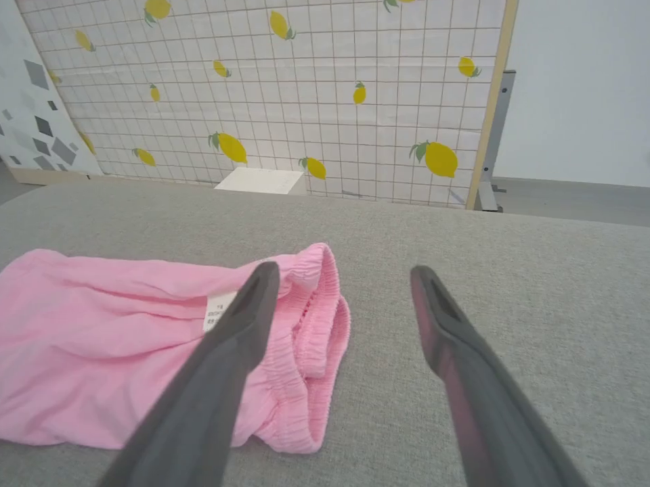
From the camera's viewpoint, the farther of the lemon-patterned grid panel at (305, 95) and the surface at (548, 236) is the lemon-patterned grid panel at (305, 95).
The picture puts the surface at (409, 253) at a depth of 309 millimeters.
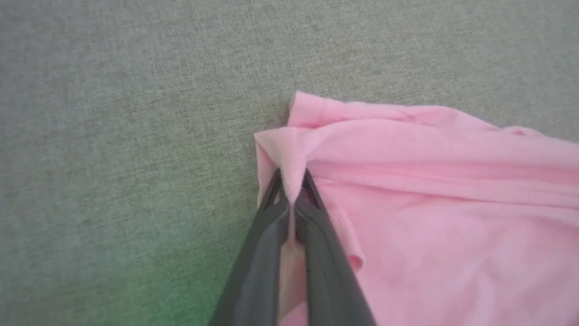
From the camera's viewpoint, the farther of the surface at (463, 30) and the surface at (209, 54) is the surface at (463, 30).
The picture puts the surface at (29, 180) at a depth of 87 millimeters.
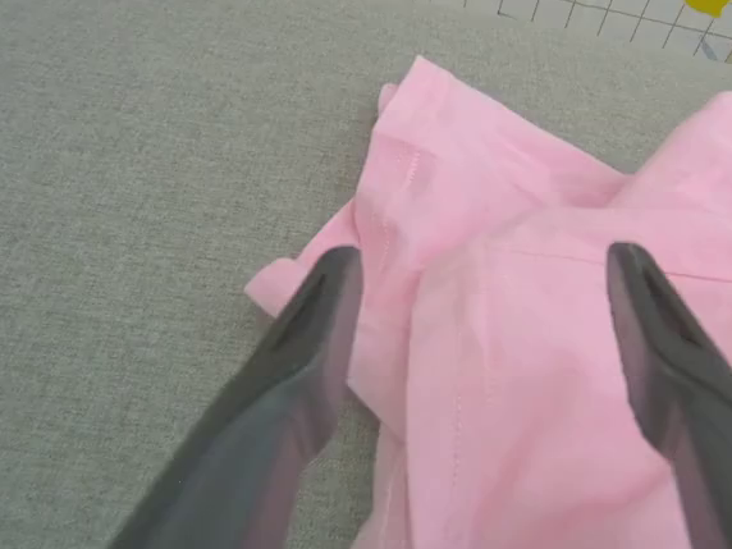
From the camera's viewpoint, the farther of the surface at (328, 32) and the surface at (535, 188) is the surface at (328, 32).
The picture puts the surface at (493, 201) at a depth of 231 millimeters.
